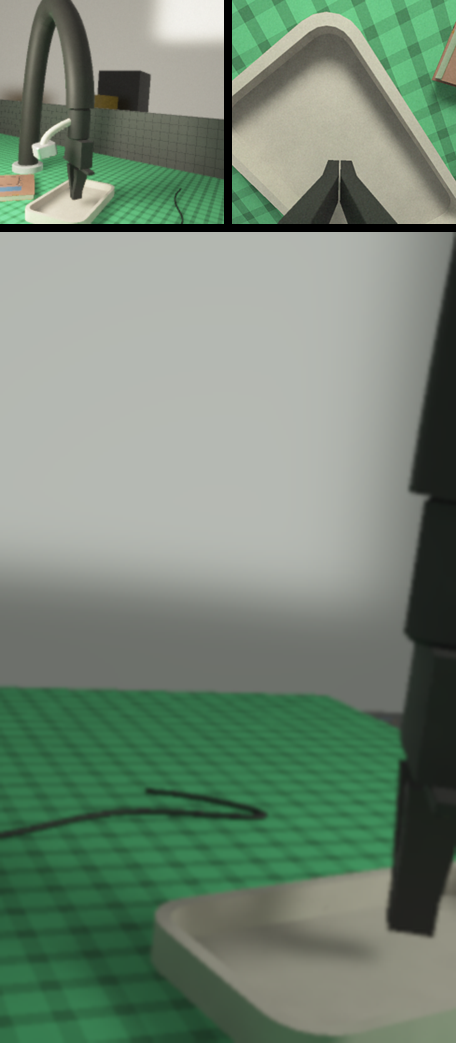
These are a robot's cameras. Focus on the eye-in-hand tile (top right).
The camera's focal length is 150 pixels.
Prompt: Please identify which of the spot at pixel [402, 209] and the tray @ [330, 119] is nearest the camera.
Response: tray @ [330, 119]

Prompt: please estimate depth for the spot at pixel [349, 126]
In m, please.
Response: 0.118

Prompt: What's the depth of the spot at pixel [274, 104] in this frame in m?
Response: 0.112

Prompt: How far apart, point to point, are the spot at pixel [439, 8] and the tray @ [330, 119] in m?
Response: 0.109

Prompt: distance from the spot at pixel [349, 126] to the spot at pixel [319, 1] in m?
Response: 0.091

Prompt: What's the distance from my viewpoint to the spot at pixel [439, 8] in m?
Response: 0.103

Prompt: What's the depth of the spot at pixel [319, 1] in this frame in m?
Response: 0.099

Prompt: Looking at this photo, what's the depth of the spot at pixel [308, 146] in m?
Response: 0.121

